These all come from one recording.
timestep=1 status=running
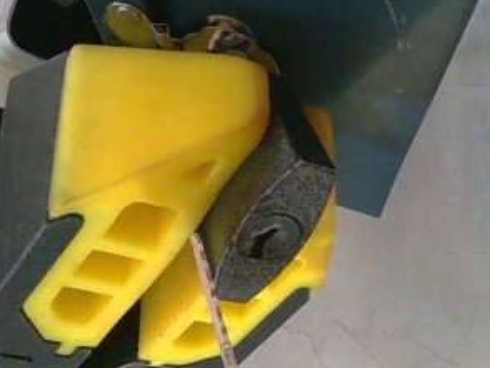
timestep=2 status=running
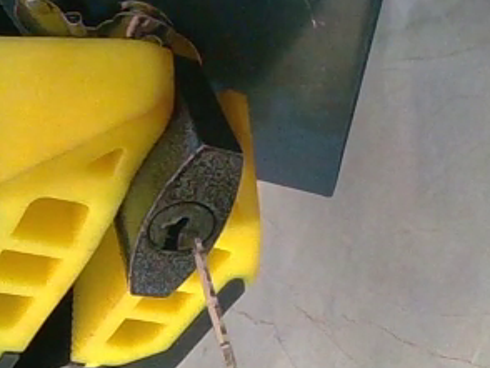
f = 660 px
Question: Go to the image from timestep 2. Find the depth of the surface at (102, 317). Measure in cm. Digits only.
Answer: 12.3

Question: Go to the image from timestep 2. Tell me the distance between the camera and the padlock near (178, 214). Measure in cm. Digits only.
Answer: 10.6

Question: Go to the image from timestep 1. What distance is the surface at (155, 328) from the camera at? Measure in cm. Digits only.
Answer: 13.3

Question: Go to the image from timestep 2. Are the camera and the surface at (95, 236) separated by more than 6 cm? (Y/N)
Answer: Y

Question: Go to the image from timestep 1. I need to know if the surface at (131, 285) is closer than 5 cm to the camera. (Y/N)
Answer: N

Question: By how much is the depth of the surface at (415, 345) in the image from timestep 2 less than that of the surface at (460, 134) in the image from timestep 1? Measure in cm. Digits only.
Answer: 2.9

